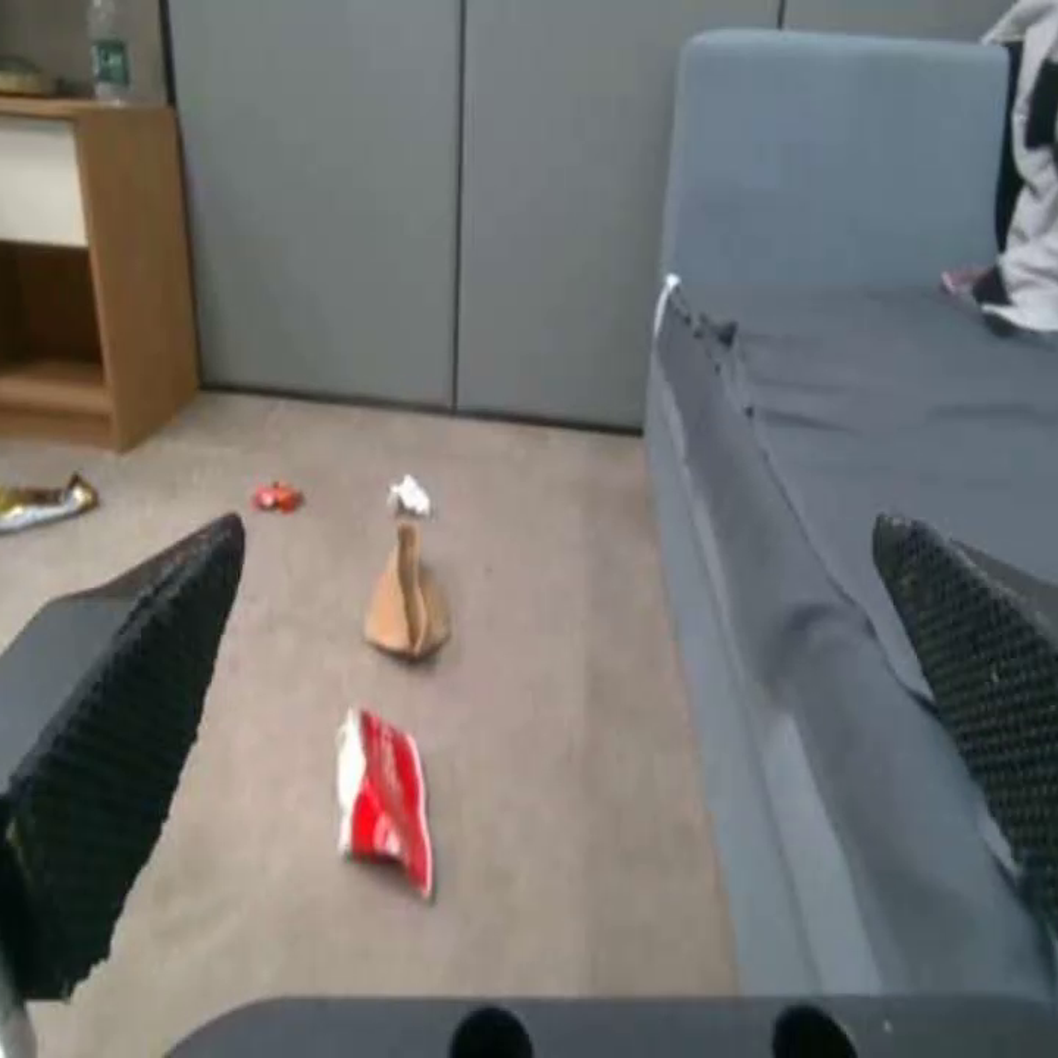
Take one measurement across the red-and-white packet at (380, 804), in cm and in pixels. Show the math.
Physical size ~ 7.9 cm
Opposite edges: (340, 806), (426, 803)
Size in pixels = sqrt((426 - 340)**2 + (806 - 803)**2) = 86 px
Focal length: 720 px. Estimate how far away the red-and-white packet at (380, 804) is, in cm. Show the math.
Distance = focal length * physical size / size in pixels = 720 * 7.9 / 86 = 66.1 cm
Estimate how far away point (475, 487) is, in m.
1.230
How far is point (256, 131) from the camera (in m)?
1.371
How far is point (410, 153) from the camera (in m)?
1.356
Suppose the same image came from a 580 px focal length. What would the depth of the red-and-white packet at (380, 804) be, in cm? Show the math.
Distance = focal length * physical size / size in pixels = 580 * 7.9 / 86 = 53.3 cm
